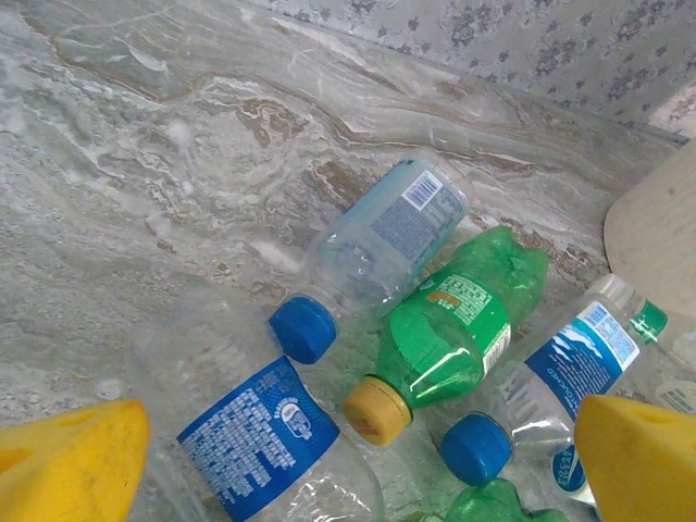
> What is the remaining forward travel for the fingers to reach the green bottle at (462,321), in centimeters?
11
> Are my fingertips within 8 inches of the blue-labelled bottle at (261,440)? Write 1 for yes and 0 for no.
1
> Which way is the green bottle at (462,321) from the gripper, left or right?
right
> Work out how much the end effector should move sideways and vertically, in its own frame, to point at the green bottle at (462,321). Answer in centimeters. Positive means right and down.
(5, 5)
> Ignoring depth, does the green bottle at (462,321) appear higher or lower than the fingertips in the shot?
higher
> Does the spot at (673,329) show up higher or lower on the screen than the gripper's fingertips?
higher
